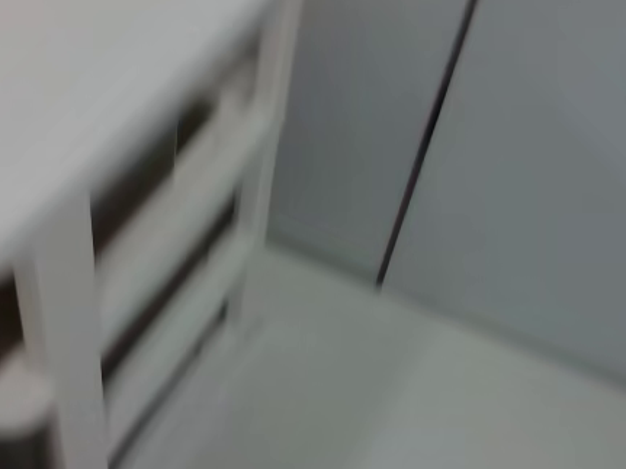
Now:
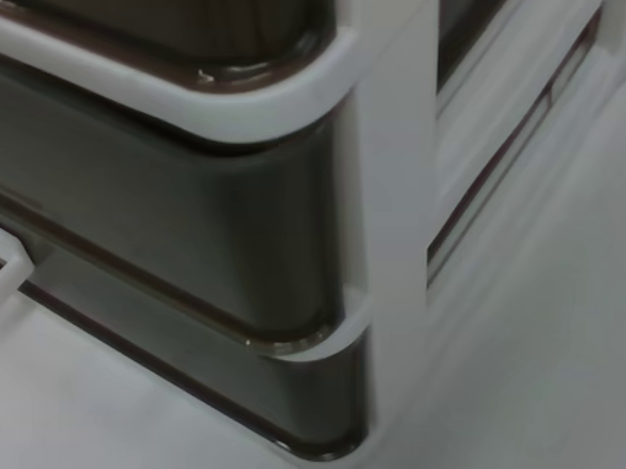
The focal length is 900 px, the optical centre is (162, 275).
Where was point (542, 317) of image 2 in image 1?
out of view
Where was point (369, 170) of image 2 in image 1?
[67, 427]
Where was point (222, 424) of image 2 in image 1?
out of view
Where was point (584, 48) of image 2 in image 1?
[218, 320]
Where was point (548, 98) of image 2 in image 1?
[195, 351]
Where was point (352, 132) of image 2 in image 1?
[57, 412]
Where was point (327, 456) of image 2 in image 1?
out of view
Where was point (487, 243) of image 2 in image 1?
[156, 444]
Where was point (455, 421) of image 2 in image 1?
out of view
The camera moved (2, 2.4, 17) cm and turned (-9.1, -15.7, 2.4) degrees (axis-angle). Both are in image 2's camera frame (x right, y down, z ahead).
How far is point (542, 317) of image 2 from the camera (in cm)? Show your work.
Same point in image 1: out of view, so can't triangulate
Estimated depth ≈ 33.5 cm
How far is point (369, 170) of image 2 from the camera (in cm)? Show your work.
Same point in image 1: (67, 427)
Lens distortion: small
Corrected for the turn = (67, 427) rotated by (9.1, 15.7, -2.4) degrees = (319, 281)
Disparity in y = 281 - 170 = 111 px
Pixels from centre = 281 - 275 = 6 px
Depth = (focal length · move down - pixels from centre · move ahead) / disparity = (900 · 2.4 - 6 · 17) / 111 = (2160 - 102) / 111 = 2058 / 111 = 18.5 cm
